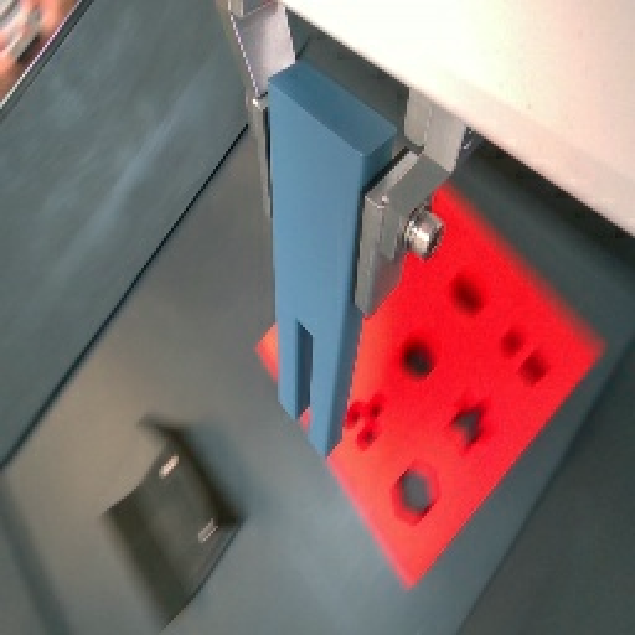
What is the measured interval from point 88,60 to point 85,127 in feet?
0.199

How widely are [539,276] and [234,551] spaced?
1.322ft

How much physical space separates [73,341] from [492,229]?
1.793 ft

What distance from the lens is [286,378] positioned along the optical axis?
0.212 meters

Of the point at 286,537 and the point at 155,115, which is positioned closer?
the point at 286,537

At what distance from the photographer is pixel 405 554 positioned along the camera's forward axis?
342 millimetres

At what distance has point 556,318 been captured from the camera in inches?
14.00

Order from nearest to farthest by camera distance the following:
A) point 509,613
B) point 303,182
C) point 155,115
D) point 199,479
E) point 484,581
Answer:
1. point 303,182
2. point 509,613
3. point 484,581
4. point 199,479
5. point 155,115

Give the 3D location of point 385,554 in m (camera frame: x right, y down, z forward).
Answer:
(0.077, 0.180, 0.390)

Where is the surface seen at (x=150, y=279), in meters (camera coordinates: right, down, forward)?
(-0.223, -0.040, 0.537)

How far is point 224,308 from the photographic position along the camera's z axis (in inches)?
19.63

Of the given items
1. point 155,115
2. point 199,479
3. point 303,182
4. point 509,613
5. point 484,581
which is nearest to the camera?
point 303,182

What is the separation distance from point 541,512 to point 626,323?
0.169m

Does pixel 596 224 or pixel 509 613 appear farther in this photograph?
pixel 596 224

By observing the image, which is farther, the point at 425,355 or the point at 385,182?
the point at 425,355

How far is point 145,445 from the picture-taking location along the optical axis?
0.482 m

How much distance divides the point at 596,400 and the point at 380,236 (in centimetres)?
38.3

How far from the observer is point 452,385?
14.35 inches

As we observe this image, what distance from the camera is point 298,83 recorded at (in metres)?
0.116

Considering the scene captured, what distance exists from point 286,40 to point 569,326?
0.341m

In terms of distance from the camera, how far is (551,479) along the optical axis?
36.8cm

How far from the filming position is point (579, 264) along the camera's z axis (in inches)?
16.09

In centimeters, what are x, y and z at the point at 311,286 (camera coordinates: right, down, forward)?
(0.0, -0.9, 15.1)
